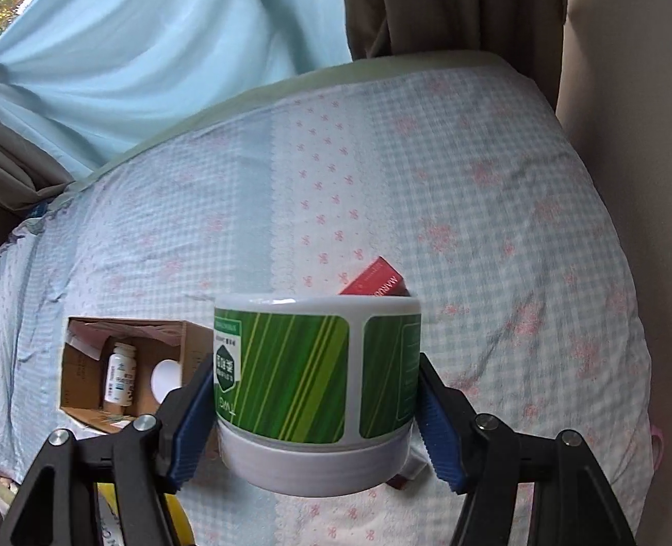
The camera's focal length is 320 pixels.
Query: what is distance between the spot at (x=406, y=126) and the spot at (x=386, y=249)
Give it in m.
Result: ~0.224 metres
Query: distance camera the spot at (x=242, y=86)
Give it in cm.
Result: Roughly 82.1 centimetres from the viewpoint.
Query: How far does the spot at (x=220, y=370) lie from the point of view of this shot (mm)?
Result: That's 83 millimetres.
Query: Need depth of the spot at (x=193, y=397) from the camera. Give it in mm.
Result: 81 millimetres.
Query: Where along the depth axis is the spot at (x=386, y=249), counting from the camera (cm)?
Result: It's roughly 41.3 centimetres from the lens.
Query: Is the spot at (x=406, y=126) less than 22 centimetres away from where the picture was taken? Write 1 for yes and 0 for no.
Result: 0
